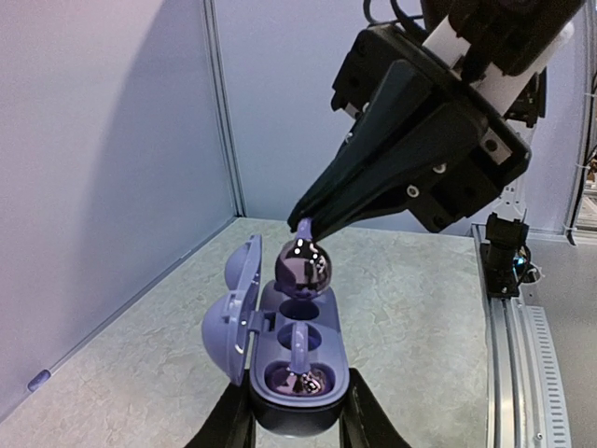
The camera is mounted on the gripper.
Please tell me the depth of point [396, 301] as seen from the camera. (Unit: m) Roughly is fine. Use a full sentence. The range from the camera to point [396, 301] is 0.57 m.
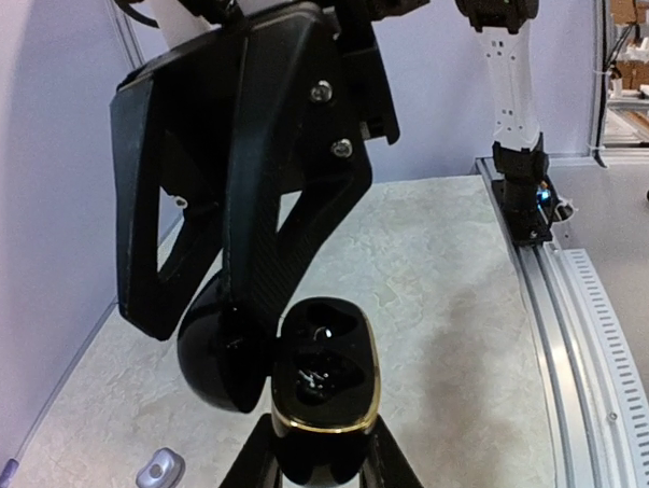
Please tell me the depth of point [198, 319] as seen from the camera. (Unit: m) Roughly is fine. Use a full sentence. The range from the camera to point [198, 319] is 0.07 m.
